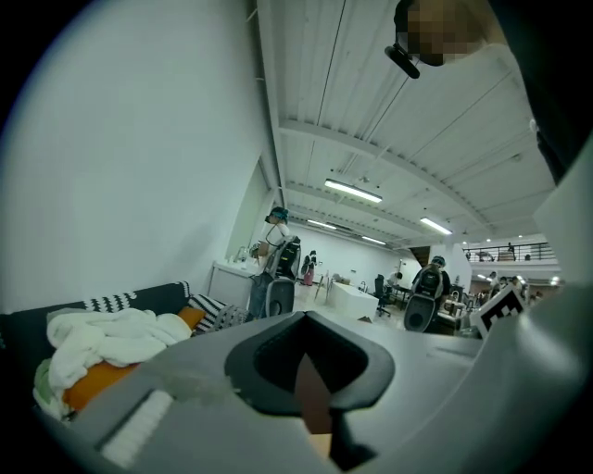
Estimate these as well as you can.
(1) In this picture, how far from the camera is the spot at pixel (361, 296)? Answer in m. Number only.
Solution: 2.75
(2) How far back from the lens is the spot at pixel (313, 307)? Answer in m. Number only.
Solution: 2.98
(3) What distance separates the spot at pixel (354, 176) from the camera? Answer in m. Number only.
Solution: 2.45
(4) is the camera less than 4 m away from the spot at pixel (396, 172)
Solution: yes
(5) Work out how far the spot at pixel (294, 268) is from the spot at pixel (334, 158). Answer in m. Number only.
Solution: 1.96
